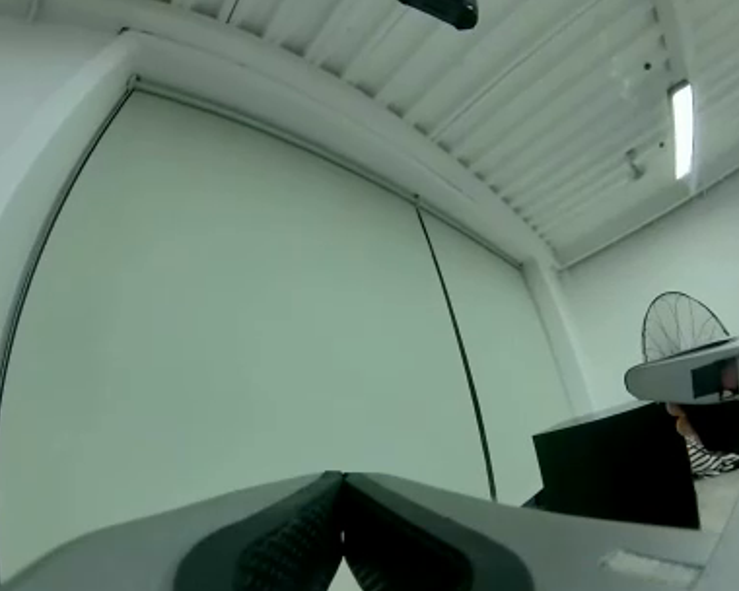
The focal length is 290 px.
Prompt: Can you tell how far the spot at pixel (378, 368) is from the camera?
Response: 995 millimetres.

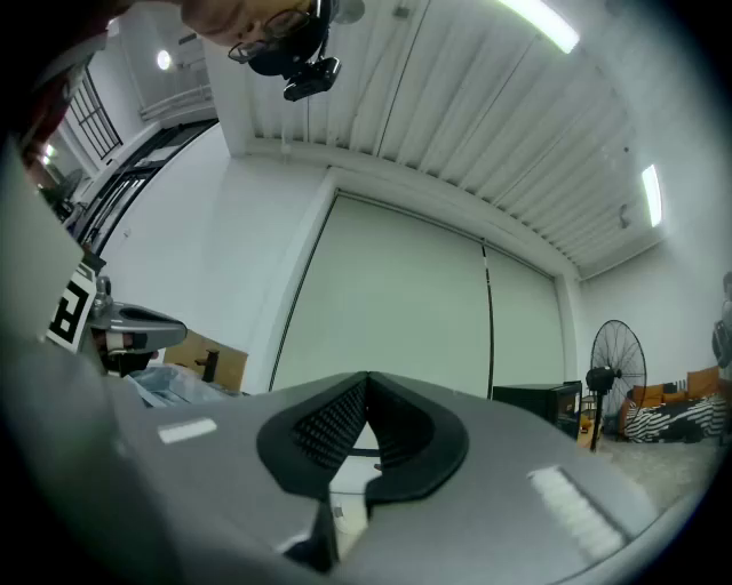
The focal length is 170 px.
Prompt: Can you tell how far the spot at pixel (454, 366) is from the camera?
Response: 1173 millimetres.

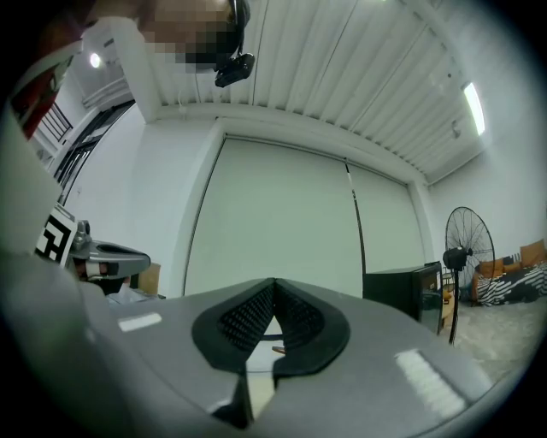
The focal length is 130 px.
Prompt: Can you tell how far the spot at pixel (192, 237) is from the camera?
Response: 982 millimetres.

